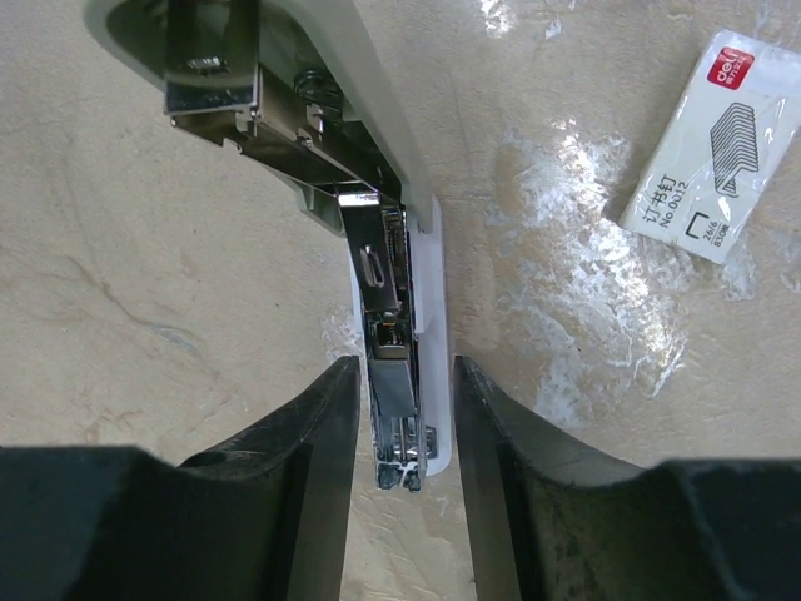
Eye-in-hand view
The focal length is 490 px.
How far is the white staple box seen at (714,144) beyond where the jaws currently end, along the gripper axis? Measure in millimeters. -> 34 millimetres forward.
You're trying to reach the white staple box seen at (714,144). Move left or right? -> Right, judging by the image.
